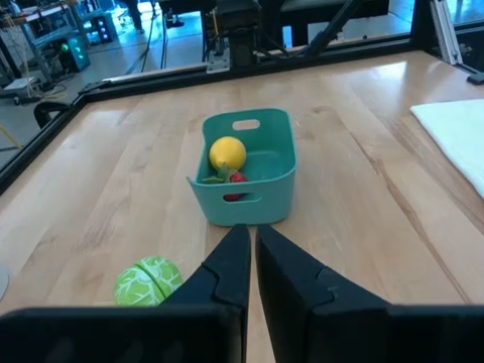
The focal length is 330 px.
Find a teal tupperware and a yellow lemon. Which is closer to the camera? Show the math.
Teal tupperware: at (263, 207), depth ≈ 29.7 cm
Yellow lemon: at (227, 152), depth ≈ 37.5 cm
Comparison: 29.7 < 37.5
Answer: teal tupperware
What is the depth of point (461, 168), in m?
0.328
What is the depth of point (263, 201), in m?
0.292
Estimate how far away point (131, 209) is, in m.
0.379
